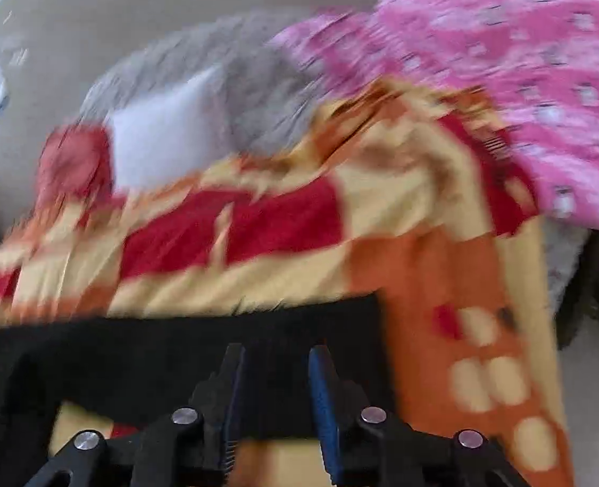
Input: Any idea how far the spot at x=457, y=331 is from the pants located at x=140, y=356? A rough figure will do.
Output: 25 cm.
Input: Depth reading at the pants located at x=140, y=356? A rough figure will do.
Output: 24 cm.
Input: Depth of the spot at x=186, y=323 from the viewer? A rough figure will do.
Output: 27 cm.
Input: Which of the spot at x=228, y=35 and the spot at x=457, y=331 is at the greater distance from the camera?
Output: The spot at x=228, y=35.
